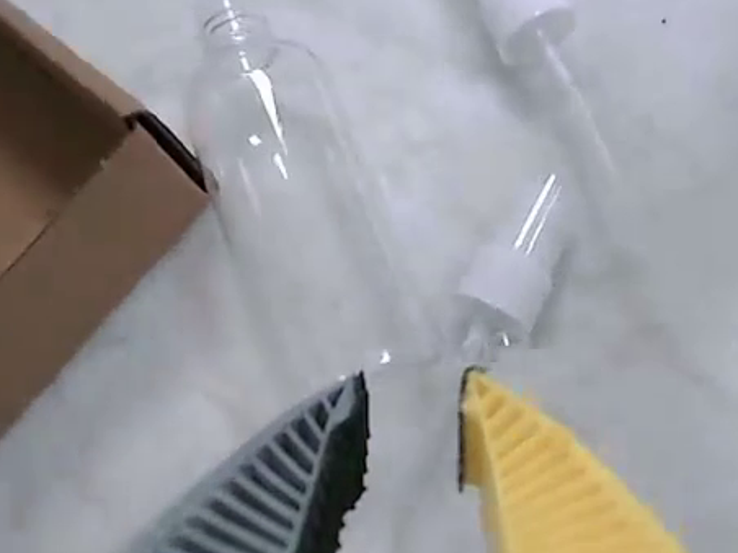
Camera distance of the spot at pixel 712,106?
(a) 8.8 inches
(b) 16.6 inches
Answer: (a)
Camera distance of the capless bottle at 296,191?
(a) 13.6 inches
(b) 20.4 inches
(c) 6.0 inches
(d) 9.0 inches
Answer: (d)
Camera distance of the spot at pixel 216,278?
(a) 5.3 inches
(b) 8.8 inches
(c) 3.2 inches
Answer: (b)
Camera distance of the spot at pixel 325,199?
(a) 5.8 inches
(b) 8.9 inches
Answer: (b)
